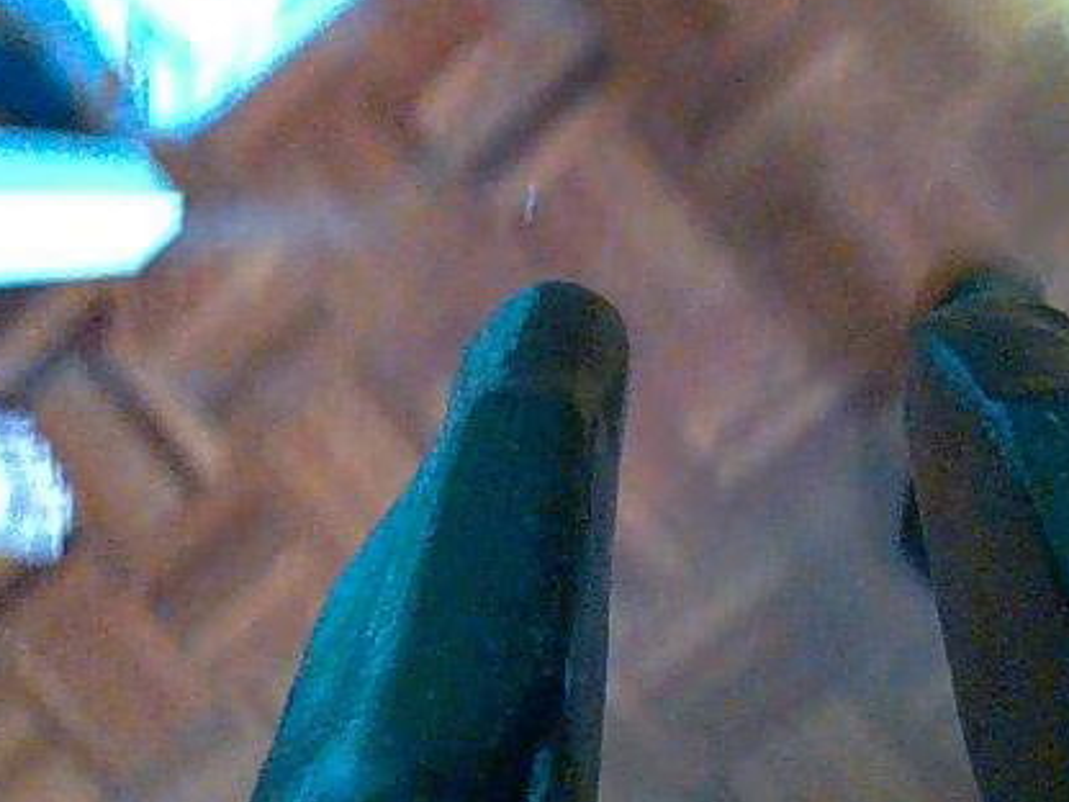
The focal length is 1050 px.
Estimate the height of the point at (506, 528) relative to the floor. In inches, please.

24.4 inches

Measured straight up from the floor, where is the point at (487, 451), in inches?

24.2 inches

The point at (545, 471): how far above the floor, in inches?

24.2 inches

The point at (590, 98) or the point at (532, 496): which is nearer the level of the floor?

the point at (590, 98)

